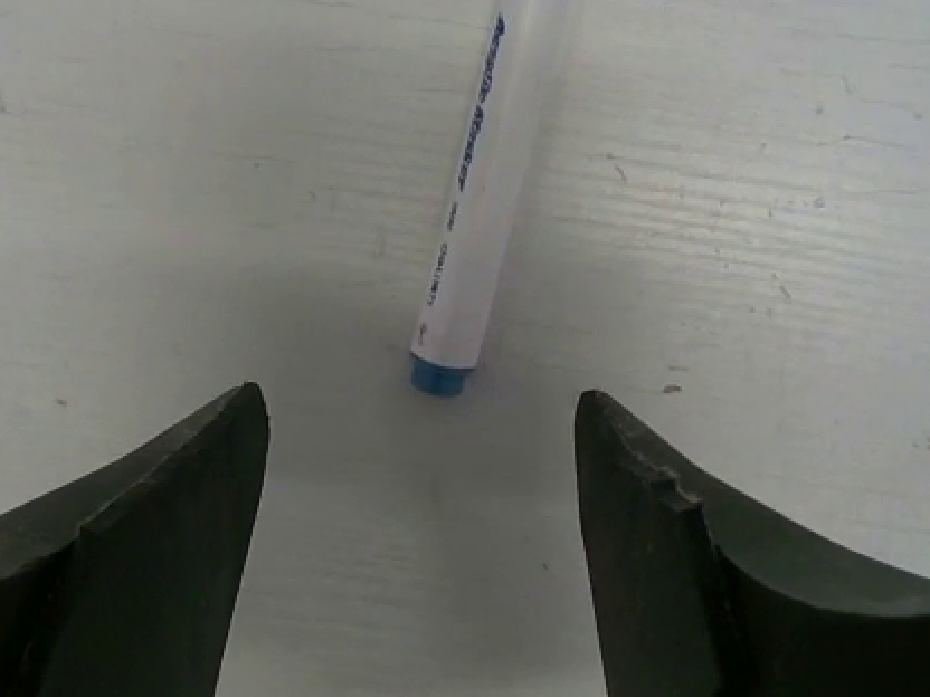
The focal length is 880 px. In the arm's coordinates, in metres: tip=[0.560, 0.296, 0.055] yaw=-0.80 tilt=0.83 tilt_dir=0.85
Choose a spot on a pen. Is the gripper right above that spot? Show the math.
Pen: pixel (522, 56)
Going straight down, the gripper lands at: (430, 393)
Gap right in the picture: about 0.016 m
Gap up in the picture: about 0.062 m
Picture right, in the arm's axes = (cos(yaw), sin(yaw)) = (cos(-0.80), sin(-0.80)) = (0.697, -0.717)
Picture up, in the arm's axes = (-sin(yaw), cos(yaw)) = (0.717, 0.697)
Move = gap right * picture right + gap up * picture up = 0.016 * (0.697, -0.717) + 0.062 * (0.717, 0.697) = (0.056, 0.032) m
New position = tip + move = (0.560, 0.296) + (0.056, 0.032) = (0.616, 0.328) m
Length of the move = sqrt(0.056^2 + 0.032^2) = 0.064 m
Lined up (within 0.02 m)? 0.064 >= 0.02, so no
